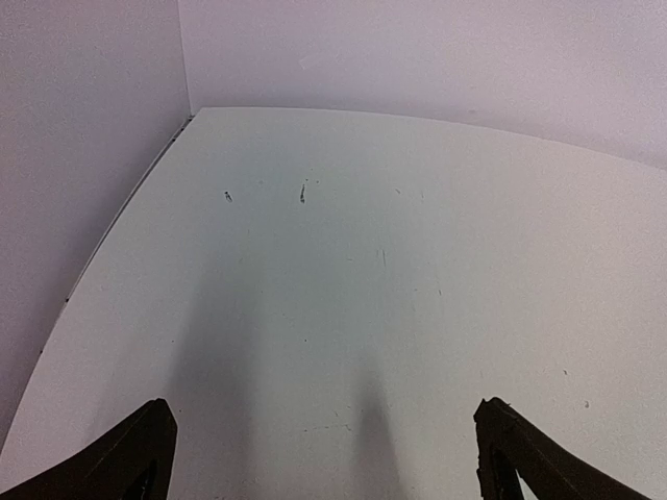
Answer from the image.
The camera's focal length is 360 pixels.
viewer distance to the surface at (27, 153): 6.7 inches
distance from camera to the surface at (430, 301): 8.6 inches
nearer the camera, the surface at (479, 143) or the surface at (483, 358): the surface at (483, 358)
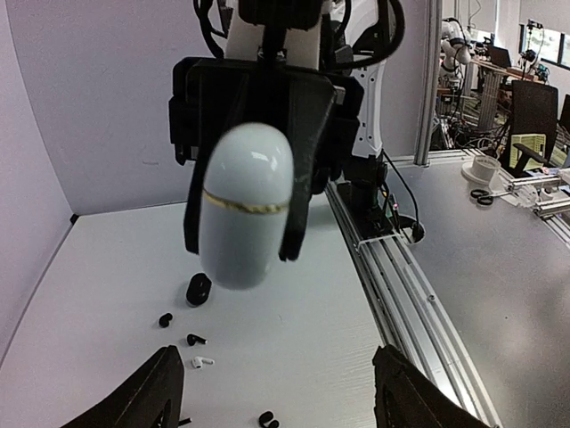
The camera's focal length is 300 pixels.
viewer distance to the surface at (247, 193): 2.7 inches
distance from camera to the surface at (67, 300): 20.1 inches
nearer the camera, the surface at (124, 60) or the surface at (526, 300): the surface at (526, 300)
